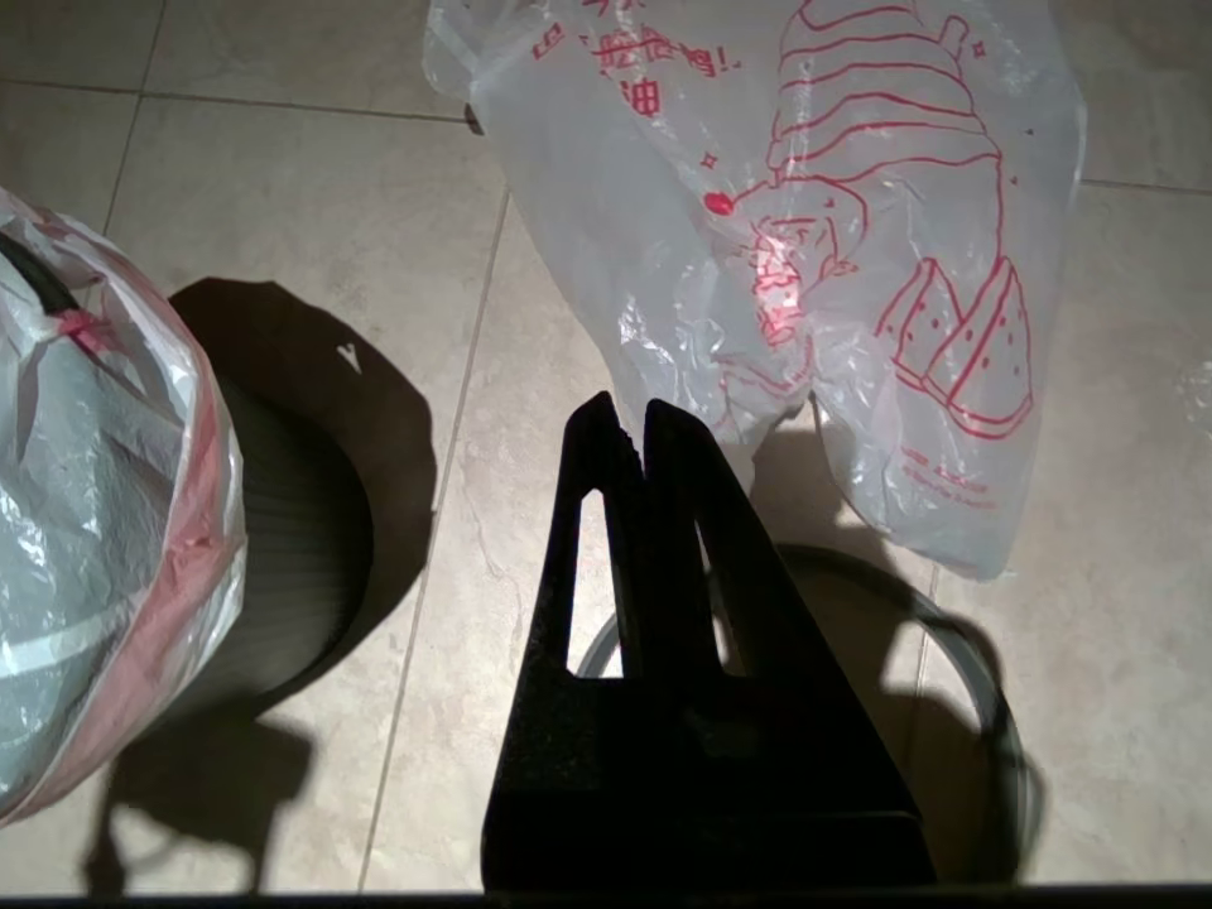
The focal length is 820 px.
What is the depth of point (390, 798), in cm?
51.0
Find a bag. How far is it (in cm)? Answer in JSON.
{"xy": [76, 604], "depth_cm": 26.5}
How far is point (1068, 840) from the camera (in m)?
0.435
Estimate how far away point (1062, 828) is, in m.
0.437
